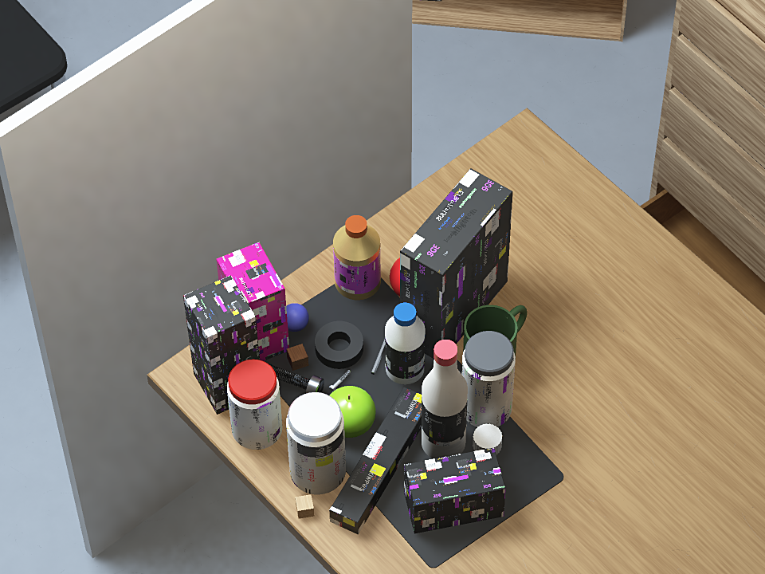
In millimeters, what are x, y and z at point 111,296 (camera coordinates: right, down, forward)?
(-412, 14, 3718)

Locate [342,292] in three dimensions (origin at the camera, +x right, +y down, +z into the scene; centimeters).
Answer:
(-5.7, 0.8, 343.8)

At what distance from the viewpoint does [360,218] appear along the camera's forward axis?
3.347 m

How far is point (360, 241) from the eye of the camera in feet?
10.991

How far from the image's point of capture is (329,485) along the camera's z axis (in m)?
3.243

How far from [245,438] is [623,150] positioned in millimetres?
1663

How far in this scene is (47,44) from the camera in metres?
4.298

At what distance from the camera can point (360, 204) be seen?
406.9 centimetres

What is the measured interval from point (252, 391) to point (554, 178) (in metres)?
0.624

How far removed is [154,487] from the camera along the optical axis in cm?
422.6

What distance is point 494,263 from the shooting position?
336.2 centimetres

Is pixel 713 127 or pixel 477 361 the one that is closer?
pixel 477 361

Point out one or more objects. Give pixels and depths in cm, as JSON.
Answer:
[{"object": "box", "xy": [219, 336], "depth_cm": 318.8}, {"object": "jar", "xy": [315, 443], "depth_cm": 315.1}]

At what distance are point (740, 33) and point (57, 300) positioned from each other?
1.206 meters

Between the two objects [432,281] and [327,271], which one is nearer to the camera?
[432,281]

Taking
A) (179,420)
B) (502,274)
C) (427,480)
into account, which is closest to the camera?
(427,480)

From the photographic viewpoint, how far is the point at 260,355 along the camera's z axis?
3366mm

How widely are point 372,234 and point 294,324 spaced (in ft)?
0.543
